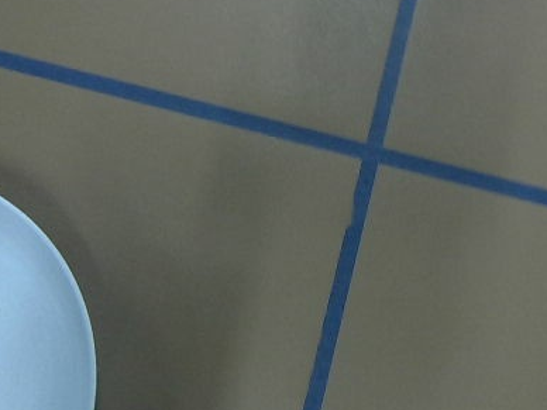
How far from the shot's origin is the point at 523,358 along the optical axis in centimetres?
37.2

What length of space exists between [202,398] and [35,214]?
140 millimetres

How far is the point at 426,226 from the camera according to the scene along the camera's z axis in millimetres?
381

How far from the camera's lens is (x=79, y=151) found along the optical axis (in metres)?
0.39

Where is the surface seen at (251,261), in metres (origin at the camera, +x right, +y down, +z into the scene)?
(-0.012, 0.032, 0.377)

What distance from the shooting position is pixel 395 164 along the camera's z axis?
1.263ft

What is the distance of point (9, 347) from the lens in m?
0.37

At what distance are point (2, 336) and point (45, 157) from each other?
10.2cm

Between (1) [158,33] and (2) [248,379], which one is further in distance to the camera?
(1) [158,33]

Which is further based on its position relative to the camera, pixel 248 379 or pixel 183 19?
pixel 183 19

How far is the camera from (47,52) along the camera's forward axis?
39.1 centimetres

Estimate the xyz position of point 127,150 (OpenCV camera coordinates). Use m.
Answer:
(-0.085, -0.032, 0.385)

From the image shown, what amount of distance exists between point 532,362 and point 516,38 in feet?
0.64

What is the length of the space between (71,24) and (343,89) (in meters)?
0.17

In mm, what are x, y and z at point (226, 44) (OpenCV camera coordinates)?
(-29, -97, 393)

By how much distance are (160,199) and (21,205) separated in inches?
3.07

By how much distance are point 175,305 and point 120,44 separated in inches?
6.22

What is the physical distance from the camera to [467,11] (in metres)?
0.40

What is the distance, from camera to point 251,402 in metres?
0.37

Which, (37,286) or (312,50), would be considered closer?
(37,286)

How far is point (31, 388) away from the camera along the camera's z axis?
36.6 centimetres
